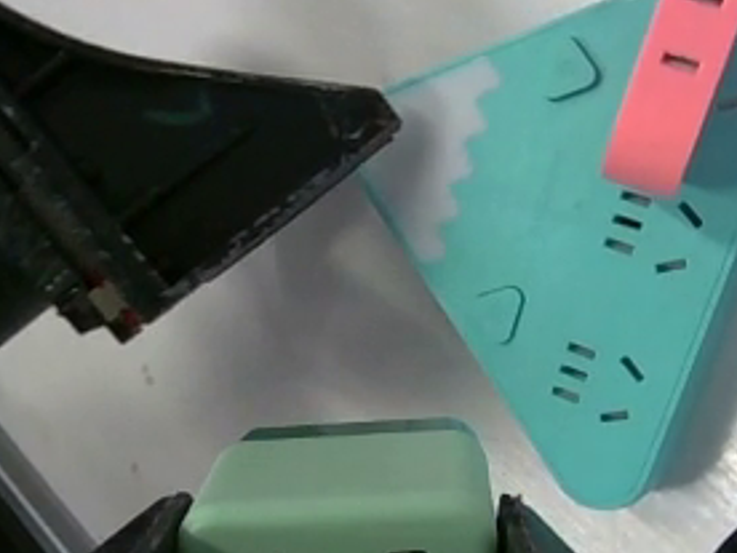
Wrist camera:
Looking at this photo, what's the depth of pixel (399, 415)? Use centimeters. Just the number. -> 36
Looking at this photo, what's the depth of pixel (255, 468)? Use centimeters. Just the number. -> 14
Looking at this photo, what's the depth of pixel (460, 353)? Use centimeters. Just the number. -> 34
